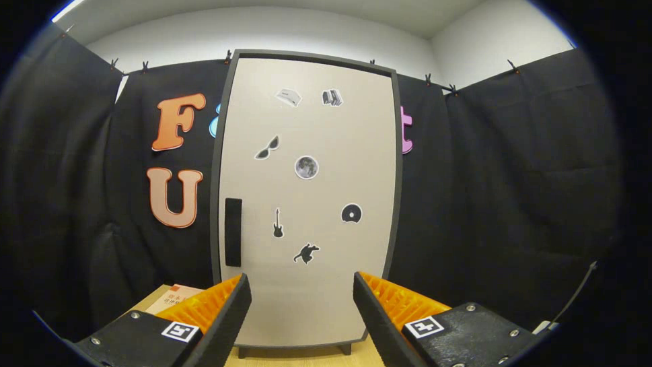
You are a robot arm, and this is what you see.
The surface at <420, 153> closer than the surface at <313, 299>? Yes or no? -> no
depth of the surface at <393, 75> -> 463 millimeters
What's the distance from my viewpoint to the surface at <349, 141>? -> 429 millimeters
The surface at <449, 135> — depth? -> 1135 millimeters
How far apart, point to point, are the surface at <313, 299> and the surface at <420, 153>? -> 974 millimeters
